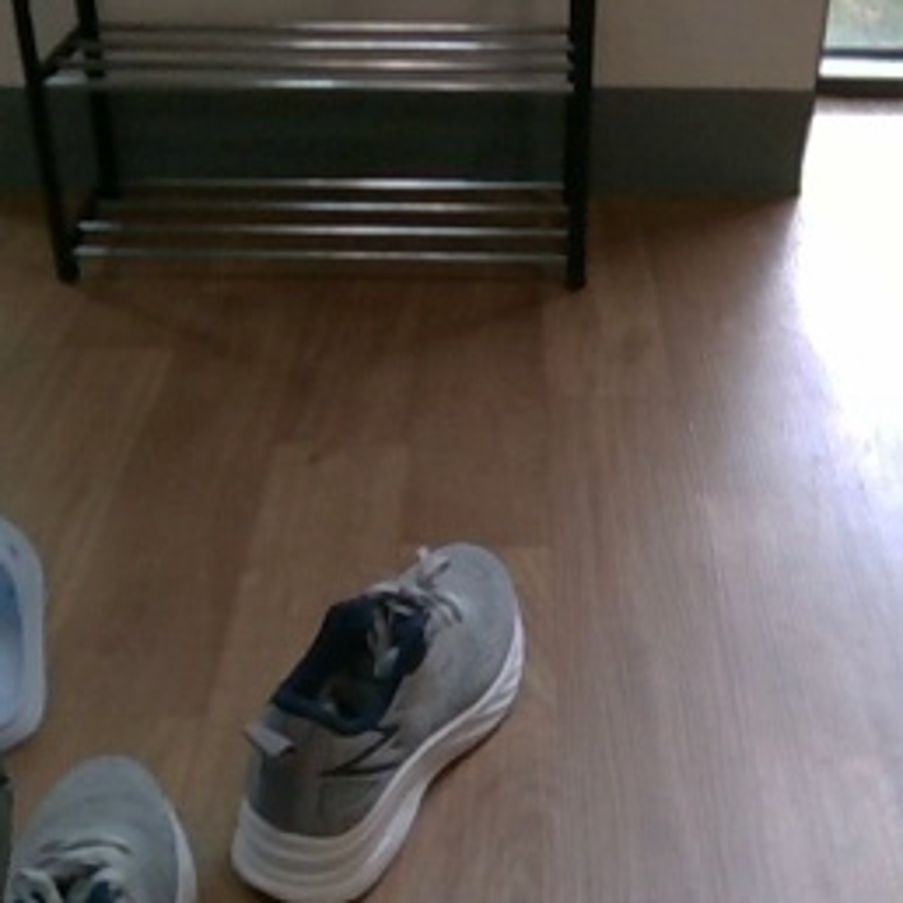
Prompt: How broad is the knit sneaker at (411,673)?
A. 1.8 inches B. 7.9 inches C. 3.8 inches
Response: C

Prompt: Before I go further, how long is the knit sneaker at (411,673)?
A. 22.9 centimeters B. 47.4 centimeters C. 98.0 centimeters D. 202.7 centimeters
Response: A

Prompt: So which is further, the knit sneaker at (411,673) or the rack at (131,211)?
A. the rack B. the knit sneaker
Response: A

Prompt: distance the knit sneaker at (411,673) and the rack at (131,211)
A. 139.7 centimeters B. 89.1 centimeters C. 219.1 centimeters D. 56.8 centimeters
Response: B

